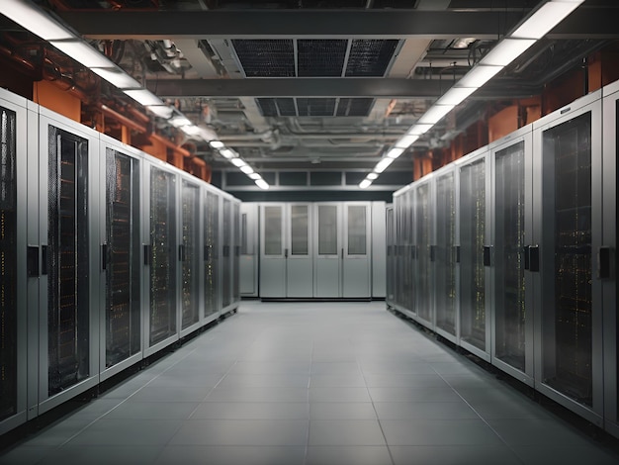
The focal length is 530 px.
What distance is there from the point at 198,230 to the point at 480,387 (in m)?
4.15

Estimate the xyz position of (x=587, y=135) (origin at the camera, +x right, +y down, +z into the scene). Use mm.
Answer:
(1703, -596, 3256)

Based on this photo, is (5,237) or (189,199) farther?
(189,199)

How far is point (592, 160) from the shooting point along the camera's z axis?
2975 millimetres

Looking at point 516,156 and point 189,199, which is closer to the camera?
point 516,156

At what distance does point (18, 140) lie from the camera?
9.66ft

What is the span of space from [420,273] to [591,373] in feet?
14.4

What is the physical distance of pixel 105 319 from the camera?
408cm

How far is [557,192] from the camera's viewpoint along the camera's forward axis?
3605 mm

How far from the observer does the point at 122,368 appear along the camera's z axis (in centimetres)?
434

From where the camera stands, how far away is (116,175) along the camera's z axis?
14.8ft

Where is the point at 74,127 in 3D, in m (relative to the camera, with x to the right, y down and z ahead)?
(-1.57, -0.71, 3.57)

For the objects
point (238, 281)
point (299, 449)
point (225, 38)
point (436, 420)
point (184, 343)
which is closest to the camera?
point (299, 449)

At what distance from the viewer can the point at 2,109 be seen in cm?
285

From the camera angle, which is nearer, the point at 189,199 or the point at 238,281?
the point at 189,199

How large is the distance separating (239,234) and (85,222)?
21.1 feet

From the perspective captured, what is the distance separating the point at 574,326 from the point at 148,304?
3.59 metres

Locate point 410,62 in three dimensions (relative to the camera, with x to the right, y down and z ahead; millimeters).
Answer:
(995, -1665, 5227)

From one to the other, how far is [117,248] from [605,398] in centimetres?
369

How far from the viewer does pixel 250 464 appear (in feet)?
8.68

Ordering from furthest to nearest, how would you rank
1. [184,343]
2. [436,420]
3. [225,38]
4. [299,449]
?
[184,343] > [225,38] > [436,420] > [299,449]

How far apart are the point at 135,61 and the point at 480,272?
4.18 metres

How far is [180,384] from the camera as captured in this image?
14.4 feet
